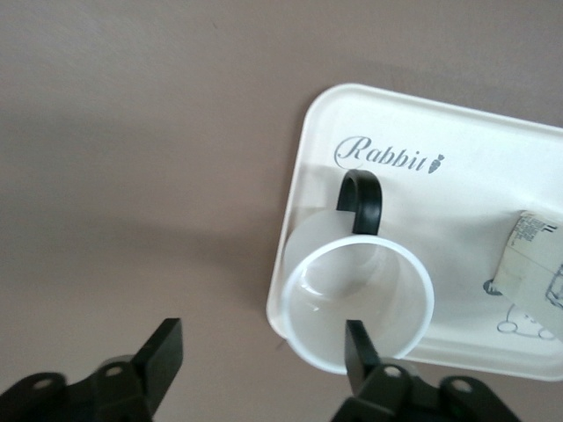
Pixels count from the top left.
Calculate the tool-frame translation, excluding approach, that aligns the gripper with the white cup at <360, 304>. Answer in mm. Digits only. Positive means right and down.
[74, 24]

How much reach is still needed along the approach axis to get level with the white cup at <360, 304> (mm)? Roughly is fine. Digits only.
119

